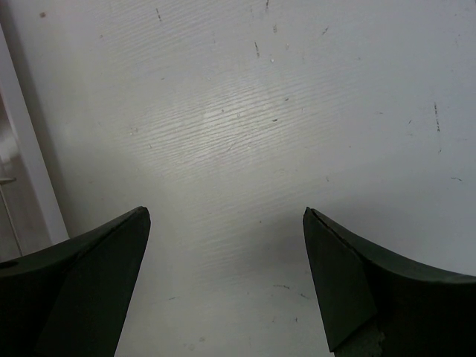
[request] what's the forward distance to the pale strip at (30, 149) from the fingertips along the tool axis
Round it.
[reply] 5 in
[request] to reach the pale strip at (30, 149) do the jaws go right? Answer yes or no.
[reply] No
